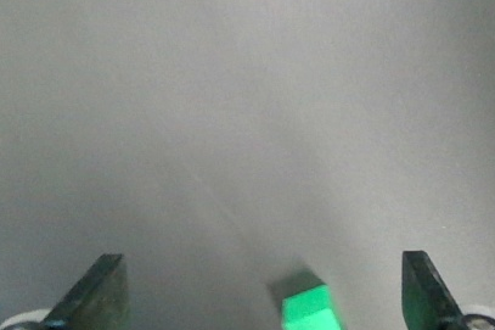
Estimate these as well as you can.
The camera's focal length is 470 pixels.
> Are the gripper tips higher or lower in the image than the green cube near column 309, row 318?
higher
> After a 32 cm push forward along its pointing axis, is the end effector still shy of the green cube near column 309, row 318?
no
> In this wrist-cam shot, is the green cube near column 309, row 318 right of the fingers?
yes
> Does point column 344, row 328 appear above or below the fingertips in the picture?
below
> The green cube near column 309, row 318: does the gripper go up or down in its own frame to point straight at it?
down
